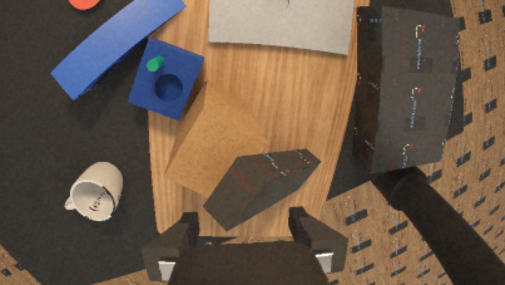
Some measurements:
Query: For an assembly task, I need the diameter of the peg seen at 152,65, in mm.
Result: 13
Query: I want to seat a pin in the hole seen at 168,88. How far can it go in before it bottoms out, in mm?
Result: 16
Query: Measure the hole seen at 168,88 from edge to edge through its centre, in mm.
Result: 34
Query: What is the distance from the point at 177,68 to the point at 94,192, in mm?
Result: 241
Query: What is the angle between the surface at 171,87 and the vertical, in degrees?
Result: 90
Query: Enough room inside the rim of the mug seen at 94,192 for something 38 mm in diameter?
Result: Yes.
